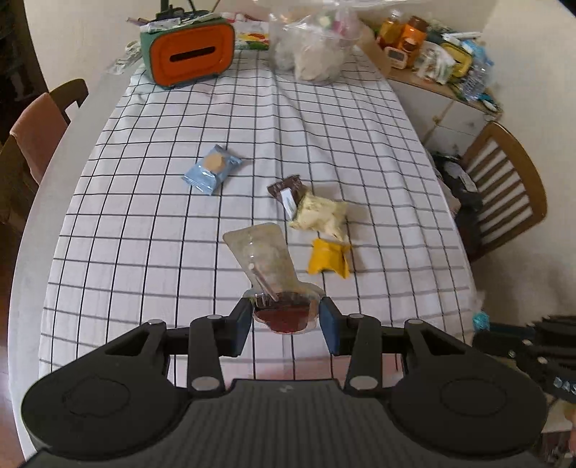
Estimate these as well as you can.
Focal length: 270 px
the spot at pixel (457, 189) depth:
87.3 cm.
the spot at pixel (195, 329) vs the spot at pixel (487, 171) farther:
The spot at pixel (487, 171).
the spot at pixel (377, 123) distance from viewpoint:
53.9 cm.
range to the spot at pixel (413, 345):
7.3 cm.
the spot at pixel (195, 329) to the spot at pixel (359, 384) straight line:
6.0 cm.
